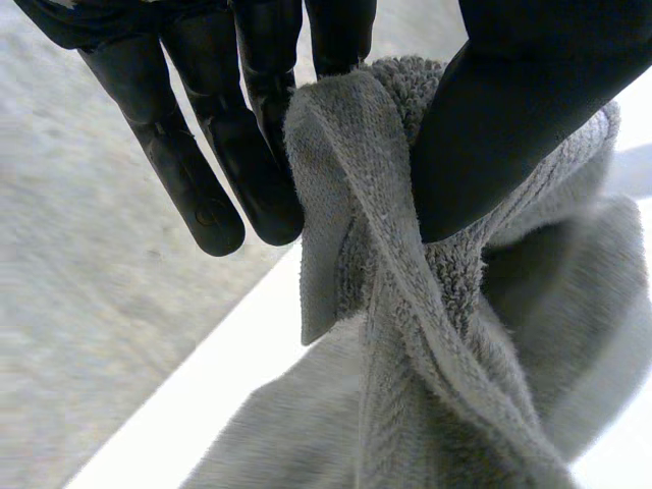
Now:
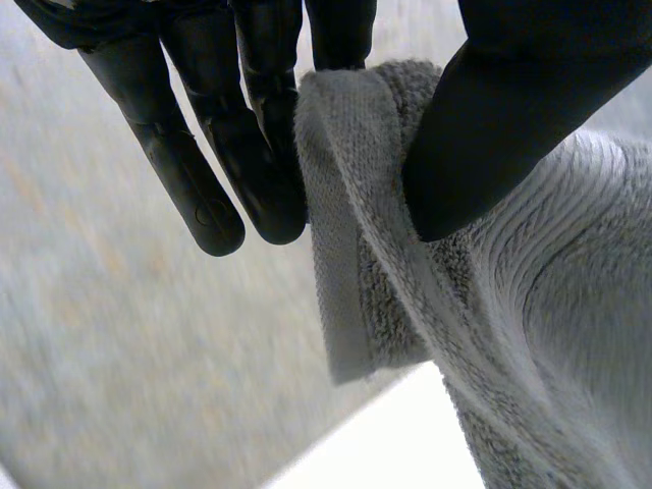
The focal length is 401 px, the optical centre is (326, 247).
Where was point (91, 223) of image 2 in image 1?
out of view
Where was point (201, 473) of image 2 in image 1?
out of view
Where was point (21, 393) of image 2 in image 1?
out of view
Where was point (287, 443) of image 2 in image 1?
out of view
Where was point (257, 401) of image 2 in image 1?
out of view
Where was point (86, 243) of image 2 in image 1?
out of view
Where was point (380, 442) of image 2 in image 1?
[133, 475]
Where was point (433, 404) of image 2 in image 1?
[200, 404]
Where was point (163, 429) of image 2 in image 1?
out of view
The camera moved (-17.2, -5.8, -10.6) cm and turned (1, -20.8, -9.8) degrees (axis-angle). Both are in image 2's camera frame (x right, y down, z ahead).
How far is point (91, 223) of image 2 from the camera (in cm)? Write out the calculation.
Match in image 1: out of view, so can't triangulate
Depth by eye ≈ 56.9 cm
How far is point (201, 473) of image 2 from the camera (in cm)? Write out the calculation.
Match in image 1: out of view, so can't triangulate
Depth by eye ≈ 64.2 cm
